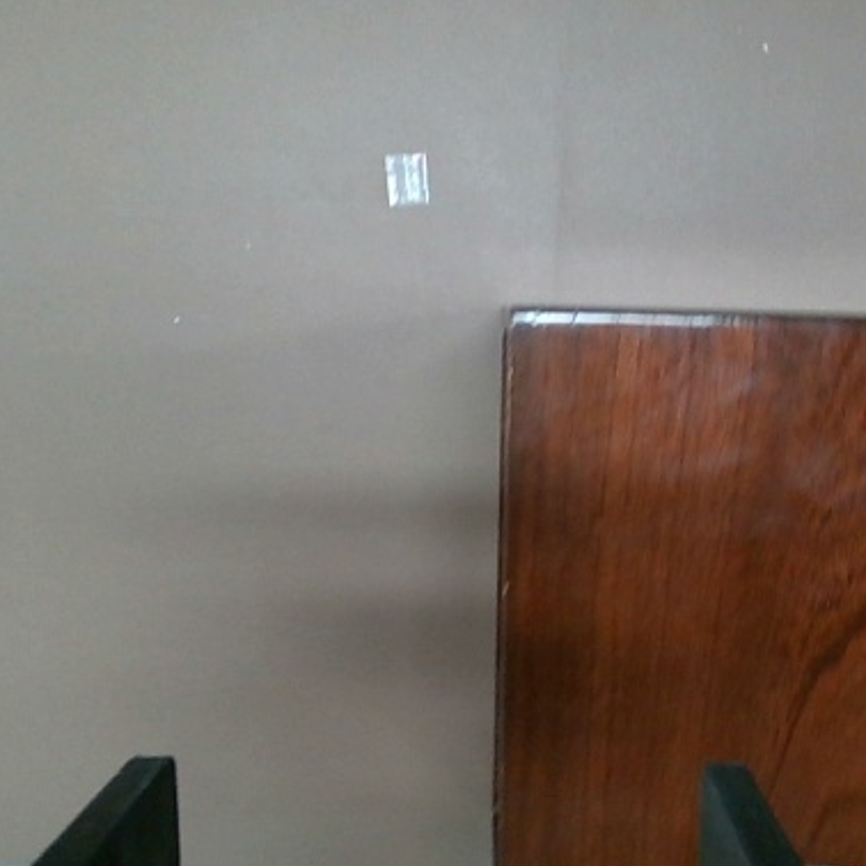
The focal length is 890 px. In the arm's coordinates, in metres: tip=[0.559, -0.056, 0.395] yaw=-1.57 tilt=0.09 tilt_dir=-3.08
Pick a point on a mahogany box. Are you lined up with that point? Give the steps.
Mahogany box: at (809, 622)
Spot straight below the gripper: (477, 434)
Gap right in the picture ≈ 0.139 m
Gap up in the picture ≈ -0.047 m
Picture right, in the arm's axes = (cos(yaw), sin(yaw)) = (cos(-1.57), sin(-1.57)) = (0.001, -1.000)
Picture up, in the arm's axes = (-sin(yaw), cos(yaw)) = (1.000, 0.001)
Move = gap right · picture right + gap up · picture up = 0.139 · (0.001, -1.000) + (-0.047) · (1.000, 0.001) = (-0.047, -0.139) m
Goal = tip + move = (0.559, -0.056) + (-0.047, -0.139) = (0.512, -0.195) m
Length of the move = √((-0.047)² + (-0.139)²) = 0.147 m
Lined up (within 0.02 m)? 0.147 ≥ 0.02, so no
